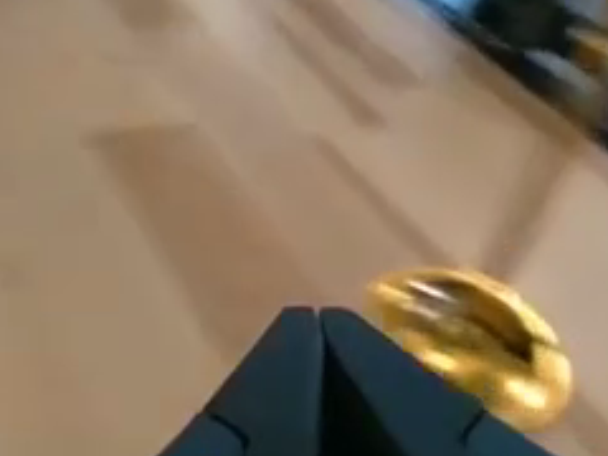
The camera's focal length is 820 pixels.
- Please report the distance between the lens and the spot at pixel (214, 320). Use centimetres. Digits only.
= 27.7
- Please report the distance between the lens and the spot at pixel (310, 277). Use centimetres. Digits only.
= 30.4
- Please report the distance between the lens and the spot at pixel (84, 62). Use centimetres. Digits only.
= 37.7
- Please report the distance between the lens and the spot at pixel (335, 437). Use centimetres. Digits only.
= 8.9
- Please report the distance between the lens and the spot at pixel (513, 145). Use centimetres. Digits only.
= 40.6
